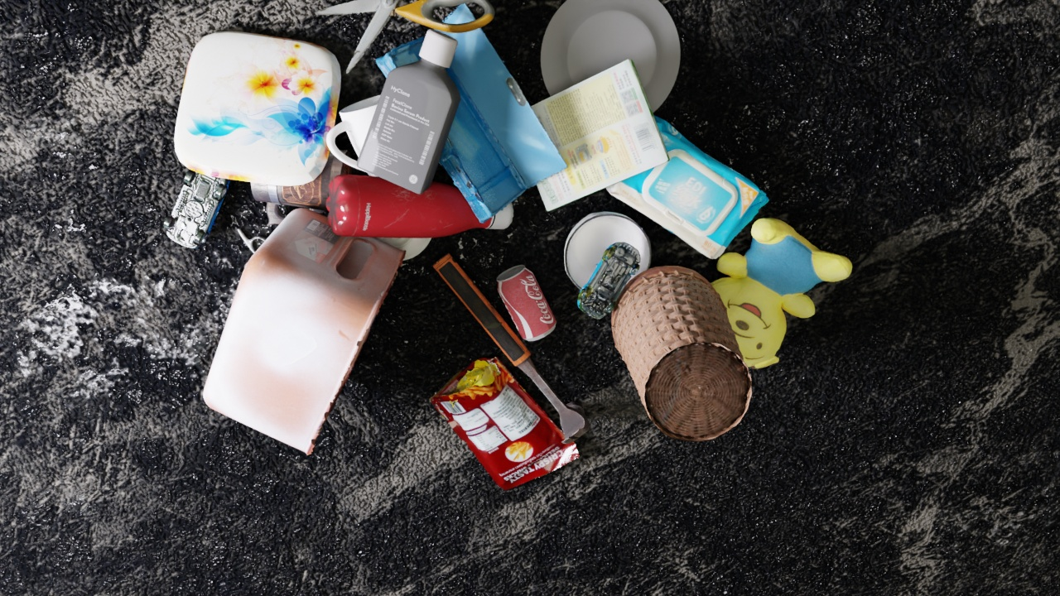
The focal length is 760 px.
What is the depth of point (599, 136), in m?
0.936
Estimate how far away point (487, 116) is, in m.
0.864
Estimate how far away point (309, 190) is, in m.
0.930
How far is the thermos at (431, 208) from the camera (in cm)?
95.1
